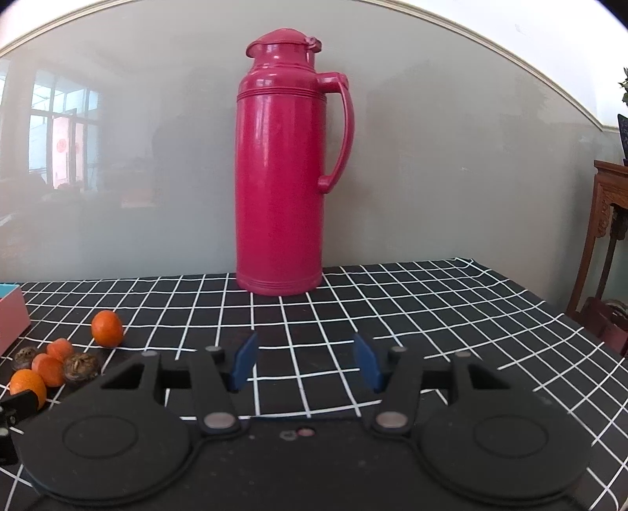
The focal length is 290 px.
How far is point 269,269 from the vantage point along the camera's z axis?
0.41m

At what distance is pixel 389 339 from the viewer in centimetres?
31.8

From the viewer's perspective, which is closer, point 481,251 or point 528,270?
point 481,251

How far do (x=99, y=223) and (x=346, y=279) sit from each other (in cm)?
46.0

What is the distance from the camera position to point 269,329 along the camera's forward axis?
33.4cm

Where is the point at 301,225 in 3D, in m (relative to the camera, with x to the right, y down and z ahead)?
(-0.008, -0.057, 0.399)

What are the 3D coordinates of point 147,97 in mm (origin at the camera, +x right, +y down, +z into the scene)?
(-275, -292, 387)

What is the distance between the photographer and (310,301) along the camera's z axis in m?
0.40

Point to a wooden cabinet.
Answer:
(607, 220)

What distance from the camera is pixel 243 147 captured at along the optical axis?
1.247 ft

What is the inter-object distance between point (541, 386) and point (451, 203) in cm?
44.8

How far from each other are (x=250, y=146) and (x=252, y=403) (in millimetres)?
317

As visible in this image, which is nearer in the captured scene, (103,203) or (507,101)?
(103,203)

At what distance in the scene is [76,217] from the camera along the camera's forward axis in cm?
42.0

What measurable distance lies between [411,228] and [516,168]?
37.4cm

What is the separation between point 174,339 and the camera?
0.30 m

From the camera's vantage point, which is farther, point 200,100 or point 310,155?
point 200,100

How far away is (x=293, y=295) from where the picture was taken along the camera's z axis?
42.0cm

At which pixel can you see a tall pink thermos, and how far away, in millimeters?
(285, 164), 368 millimeters
